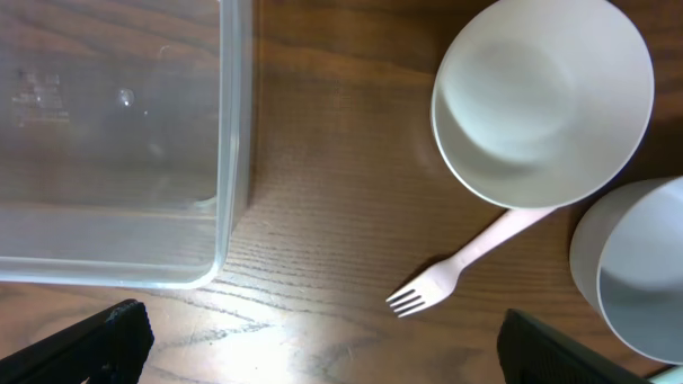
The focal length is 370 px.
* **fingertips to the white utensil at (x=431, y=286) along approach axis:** 5.5 inches
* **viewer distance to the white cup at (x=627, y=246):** 10.2 inches
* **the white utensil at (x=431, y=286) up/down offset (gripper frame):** down 3.6 inches
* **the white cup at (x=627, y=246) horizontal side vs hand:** right
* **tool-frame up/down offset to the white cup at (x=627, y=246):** down 2.6 inches
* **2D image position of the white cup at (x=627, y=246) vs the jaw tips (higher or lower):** higher
